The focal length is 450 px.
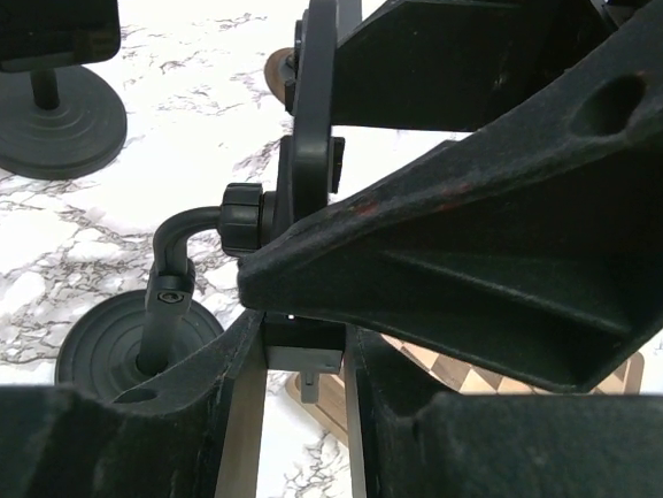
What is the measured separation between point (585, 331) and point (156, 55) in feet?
1.48

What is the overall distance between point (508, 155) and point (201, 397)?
2.41 inches

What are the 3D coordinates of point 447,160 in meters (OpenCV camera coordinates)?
(0.019, -0.015, 0.076)

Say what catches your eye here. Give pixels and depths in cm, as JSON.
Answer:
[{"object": "phone stand", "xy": [169, 286], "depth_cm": 19.6}]

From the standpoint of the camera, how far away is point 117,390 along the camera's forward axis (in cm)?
28.5

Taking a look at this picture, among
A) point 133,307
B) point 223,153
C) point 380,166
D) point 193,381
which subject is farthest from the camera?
point 380,166

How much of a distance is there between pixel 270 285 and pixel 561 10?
11.0 centimetres

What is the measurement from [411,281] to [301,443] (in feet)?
0.90

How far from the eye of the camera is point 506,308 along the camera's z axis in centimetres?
9.8

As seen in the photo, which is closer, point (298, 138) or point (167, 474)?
point (167, 474)

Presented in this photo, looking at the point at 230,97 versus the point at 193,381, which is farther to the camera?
the point at 230,97

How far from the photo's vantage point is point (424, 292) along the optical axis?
3.79 inches

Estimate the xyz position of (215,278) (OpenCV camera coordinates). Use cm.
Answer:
(-9.2, 2.4, 35.7)

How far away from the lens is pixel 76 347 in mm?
287

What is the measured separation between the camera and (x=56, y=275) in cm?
31.1

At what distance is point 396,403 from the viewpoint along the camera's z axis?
0.230ft

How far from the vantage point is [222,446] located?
7.4 centimetres

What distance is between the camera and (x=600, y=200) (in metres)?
0.07
